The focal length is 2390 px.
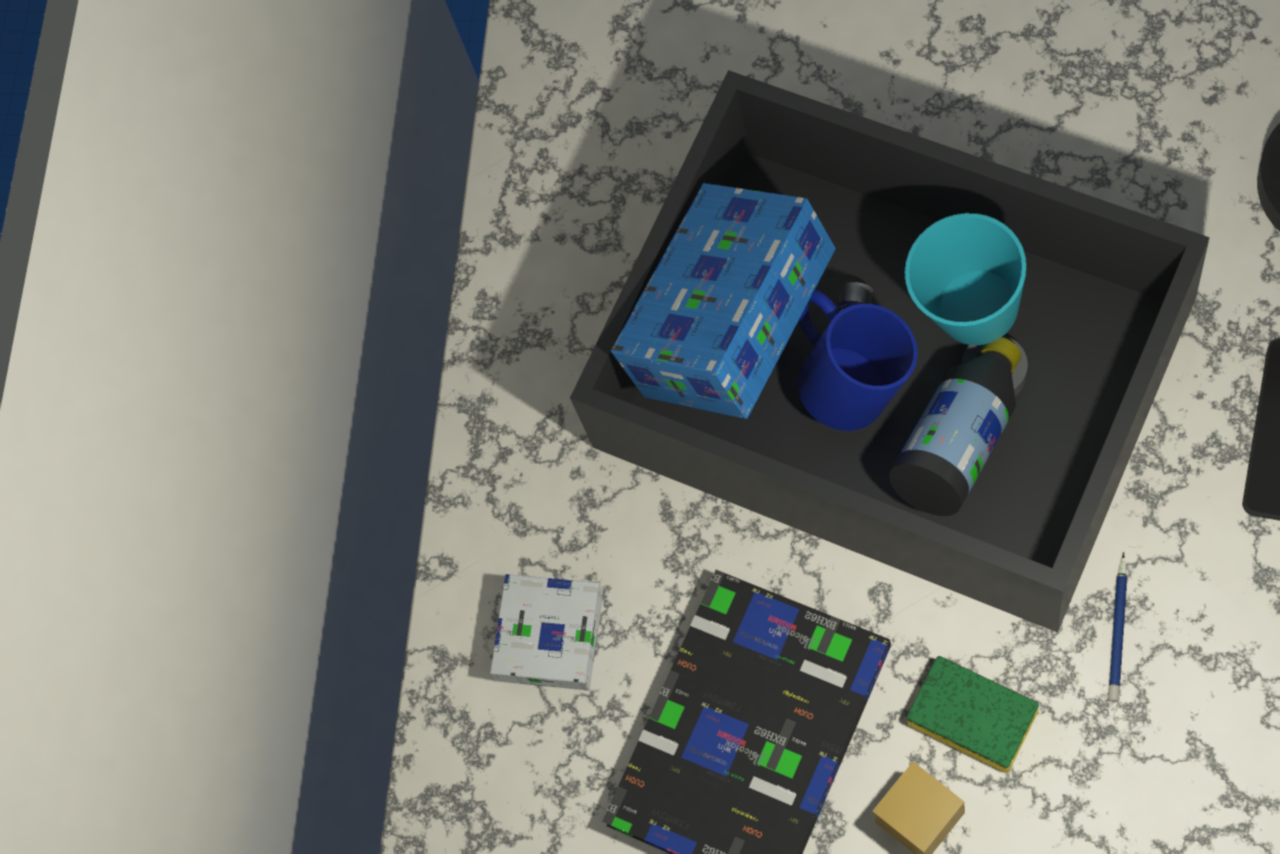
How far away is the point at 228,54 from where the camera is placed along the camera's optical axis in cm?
173.0

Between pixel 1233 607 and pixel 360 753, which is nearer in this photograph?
pixel 1233 607

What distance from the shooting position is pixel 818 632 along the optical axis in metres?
1.842

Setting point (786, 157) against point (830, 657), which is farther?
point (786, 157)

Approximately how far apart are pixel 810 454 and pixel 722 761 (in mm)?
261

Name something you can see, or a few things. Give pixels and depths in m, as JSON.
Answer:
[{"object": "mug", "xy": [854, 363], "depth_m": 1.903}, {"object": "pen", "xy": [1118, 633], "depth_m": 1.825}]

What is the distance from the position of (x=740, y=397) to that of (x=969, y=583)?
8.93 inches

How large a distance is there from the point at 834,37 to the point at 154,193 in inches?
26.83

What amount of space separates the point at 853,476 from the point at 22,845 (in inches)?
29.40

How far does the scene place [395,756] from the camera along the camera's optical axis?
1877mm

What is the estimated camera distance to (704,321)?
179.4cm

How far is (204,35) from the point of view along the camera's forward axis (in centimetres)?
167.9

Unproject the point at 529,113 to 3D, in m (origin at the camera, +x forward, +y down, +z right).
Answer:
(2.050, -0.269, -0.095)

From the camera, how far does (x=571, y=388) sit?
1961 mm

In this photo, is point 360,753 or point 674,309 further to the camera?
point 360,753

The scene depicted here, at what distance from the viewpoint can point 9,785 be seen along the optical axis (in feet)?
4.617

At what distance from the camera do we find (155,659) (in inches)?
64.52

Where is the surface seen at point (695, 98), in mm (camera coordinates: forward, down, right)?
(2034, -280, 47)
